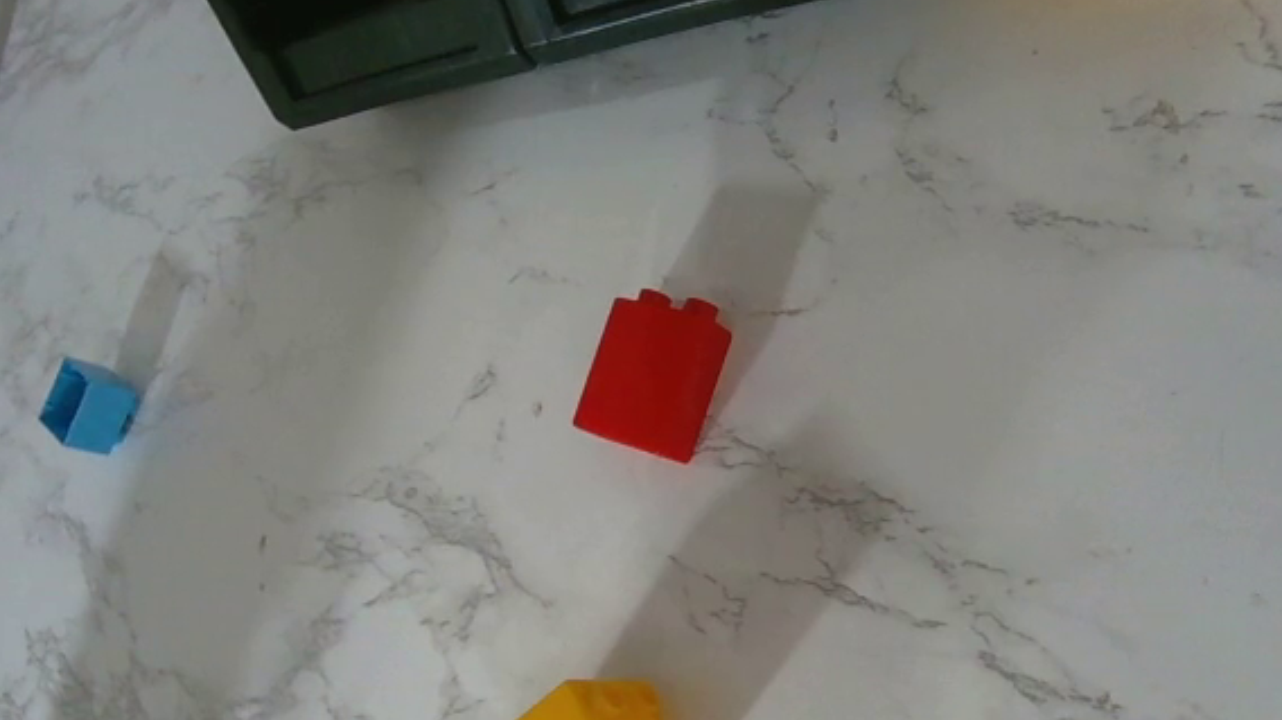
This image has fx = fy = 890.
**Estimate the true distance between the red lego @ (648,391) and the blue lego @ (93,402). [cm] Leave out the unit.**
28.3

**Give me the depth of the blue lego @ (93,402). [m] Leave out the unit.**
0.379

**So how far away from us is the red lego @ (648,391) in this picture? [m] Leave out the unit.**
0.235

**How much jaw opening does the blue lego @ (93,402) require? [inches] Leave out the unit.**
1.5

